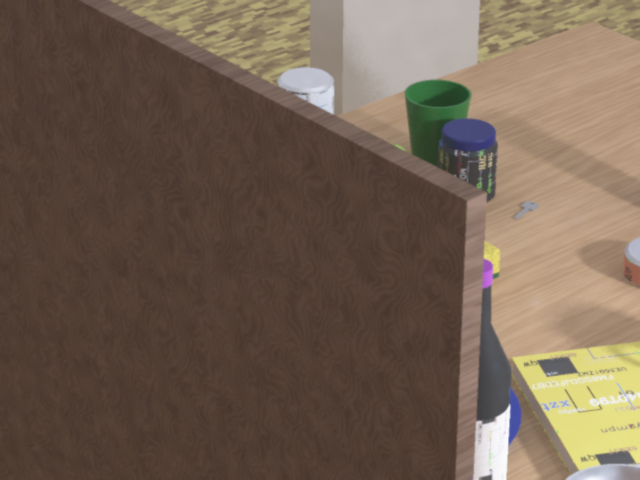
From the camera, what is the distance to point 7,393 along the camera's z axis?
2274 mm

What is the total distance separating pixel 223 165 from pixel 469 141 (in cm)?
99.7

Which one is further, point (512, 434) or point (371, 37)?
point (371, 37)

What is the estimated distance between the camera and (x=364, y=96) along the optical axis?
4.27m

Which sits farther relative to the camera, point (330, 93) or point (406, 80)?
point (406, 80)

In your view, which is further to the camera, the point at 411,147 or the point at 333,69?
the point at 333,69

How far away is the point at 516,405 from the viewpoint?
241.0 cm

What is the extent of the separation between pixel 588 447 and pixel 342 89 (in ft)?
6.48

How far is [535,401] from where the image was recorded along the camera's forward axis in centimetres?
241.9

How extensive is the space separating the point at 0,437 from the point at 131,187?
0.47m

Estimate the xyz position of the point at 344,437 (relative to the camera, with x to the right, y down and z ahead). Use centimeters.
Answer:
(2.0, 16.2, 182.7)

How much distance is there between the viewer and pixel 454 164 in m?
2.81

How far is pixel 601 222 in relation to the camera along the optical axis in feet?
9.21

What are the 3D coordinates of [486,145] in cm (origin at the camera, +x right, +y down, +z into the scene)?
(21.0, -11.9, 280.4)

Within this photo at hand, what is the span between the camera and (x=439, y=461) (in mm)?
1735

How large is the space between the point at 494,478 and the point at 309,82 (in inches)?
34.17

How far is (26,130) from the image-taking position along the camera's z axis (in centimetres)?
207.2
